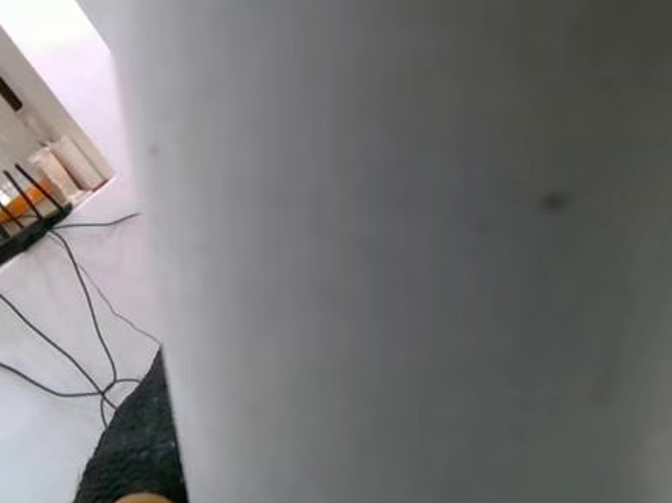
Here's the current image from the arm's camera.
the spot at (x=306, y=246) z distance from camera (m)	0.050
the spot at (x=594, y=473) depth estimate (m)	0.058
distance the spot at (x=268, y=17) to the spot at (x=306, y=246) (m)	0.018
depth reading for the spot at (x=409, y=441) (m)	0.055
